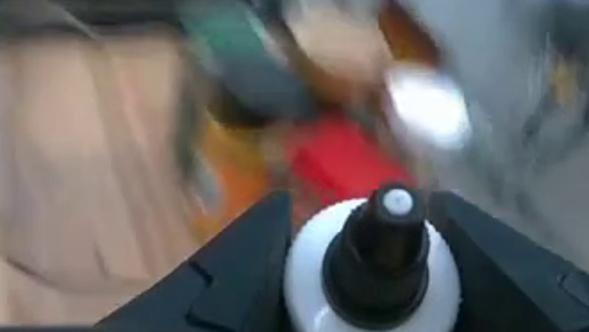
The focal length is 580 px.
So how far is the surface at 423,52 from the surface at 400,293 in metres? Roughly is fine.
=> Around 0.27 m
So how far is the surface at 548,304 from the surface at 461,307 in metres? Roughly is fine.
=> Around 0.02 m
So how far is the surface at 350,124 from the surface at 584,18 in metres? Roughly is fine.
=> Around 2.62 m
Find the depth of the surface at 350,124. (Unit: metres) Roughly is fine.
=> Around 0.32 m
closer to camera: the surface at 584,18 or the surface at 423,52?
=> The surface at 423,52
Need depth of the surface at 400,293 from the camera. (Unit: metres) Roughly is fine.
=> Around 0.08 m
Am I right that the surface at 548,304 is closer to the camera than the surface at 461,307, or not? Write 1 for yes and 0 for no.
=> 1
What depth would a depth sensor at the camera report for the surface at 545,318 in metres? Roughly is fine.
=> Around 0.06 m
